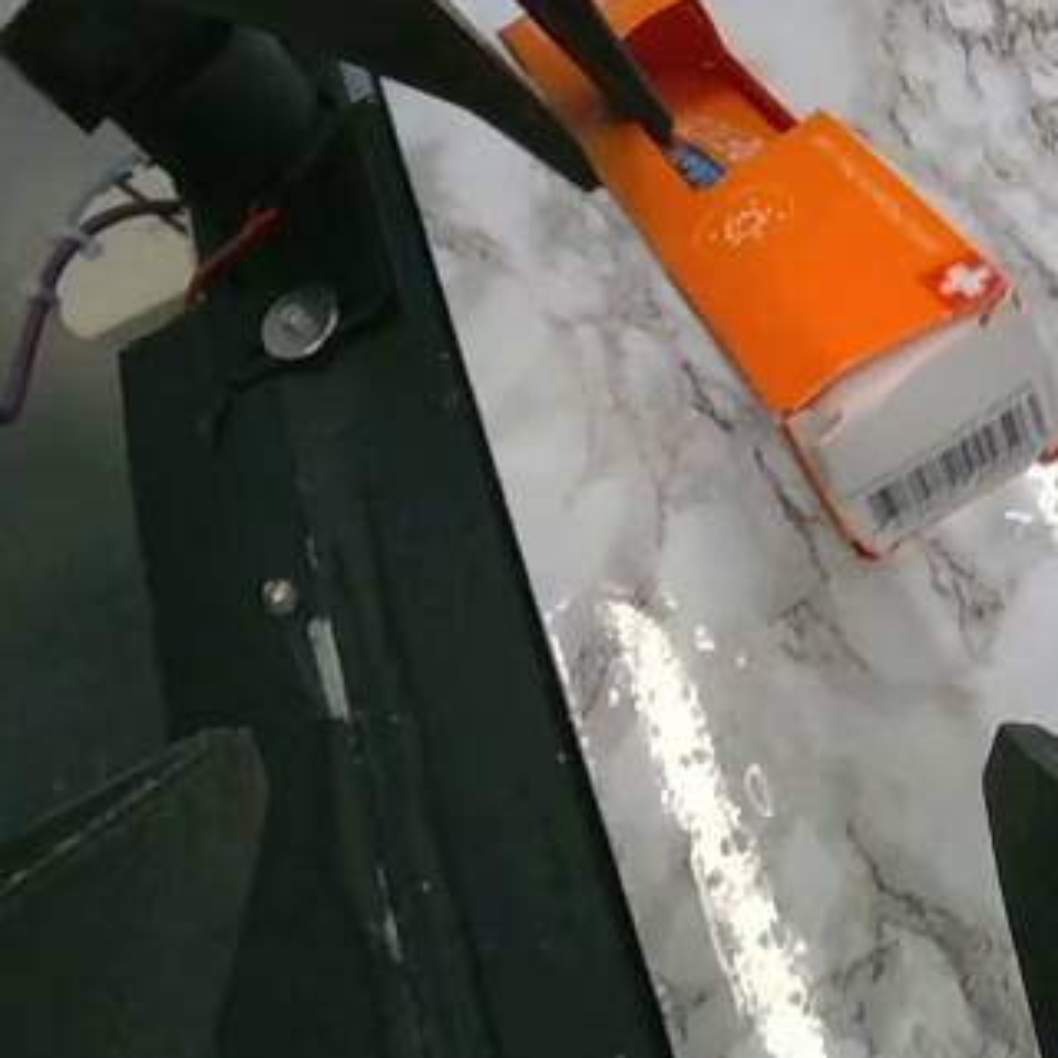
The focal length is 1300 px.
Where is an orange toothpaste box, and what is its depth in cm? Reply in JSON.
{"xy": [877, 332], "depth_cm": 16.5}
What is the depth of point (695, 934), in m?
0.326
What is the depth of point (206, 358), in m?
0.463
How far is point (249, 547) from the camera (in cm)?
42.4
